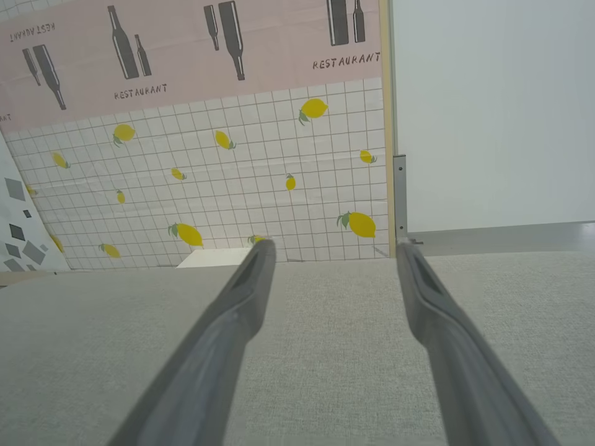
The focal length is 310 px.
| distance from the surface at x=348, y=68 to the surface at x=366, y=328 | 64.1 centimeters |
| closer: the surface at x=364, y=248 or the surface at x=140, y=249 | the surface at x=364, y=248 |
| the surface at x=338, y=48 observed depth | 71.2 centimeters |
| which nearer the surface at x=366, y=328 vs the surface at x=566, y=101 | the surface at x=366, y=328 |
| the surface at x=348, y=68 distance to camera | 72.4 centimeters |
